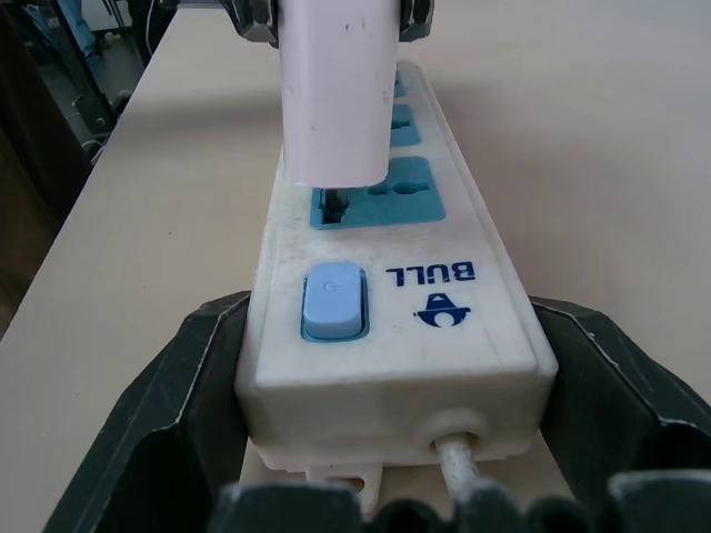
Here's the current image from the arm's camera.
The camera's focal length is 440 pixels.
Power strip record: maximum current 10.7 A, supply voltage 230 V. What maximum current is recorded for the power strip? 10.7 A
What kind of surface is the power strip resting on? It is resting on a plain, light beige tabletop.
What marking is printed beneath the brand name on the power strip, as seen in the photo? There is a dark blue logo that looks like a figure wearing a hat.
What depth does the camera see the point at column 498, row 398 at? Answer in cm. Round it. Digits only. 7
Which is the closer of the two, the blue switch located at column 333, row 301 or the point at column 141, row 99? blue switch located at column 333, row 301
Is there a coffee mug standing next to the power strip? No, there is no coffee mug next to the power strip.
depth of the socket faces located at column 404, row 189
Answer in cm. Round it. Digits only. 11
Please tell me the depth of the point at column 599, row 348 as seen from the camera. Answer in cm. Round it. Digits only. 7
